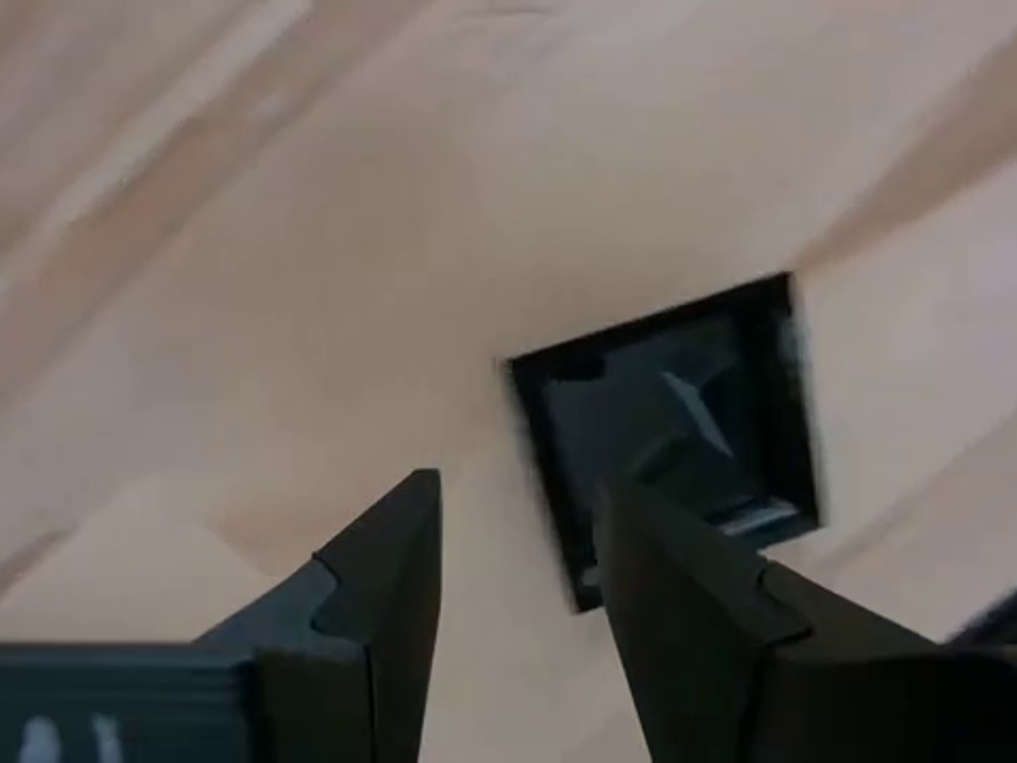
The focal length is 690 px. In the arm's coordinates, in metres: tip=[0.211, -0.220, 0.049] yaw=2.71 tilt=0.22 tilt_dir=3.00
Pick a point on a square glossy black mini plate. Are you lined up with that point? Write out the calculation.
Square glossy black mini plate: pixel (685, 433)
Where the gripper would land: (464, 410)
Offset right in the picture ≈ 0.055 m
Offset up in the picture ≈ -0.010 m
Picture right, in the arm's axes = (cos(yaw), sin(yaw)) = (cos(2.71), sin(2.71)) = (-0.908, 0.418)
Picture up, in the arm's axes = (-sin(yaw), cos(yaw)) = (-0.418, -0.908)
Move = offset right × picture right + offset up × picture up = 0.055 × (-0.908, 0.418) + (-0.010) × (-0.418, -0.908) = (-0.046, 0.032) m
Target = tip + move = (0.211, -0.220) + (-0.046, 0.032) = (0.165, -0.188) m
Length of the move = √((-0.046)² + 0.032²) = 0.056 m
Lined up (within 0.02 m)? 0.056 ≥ 0.02, so no
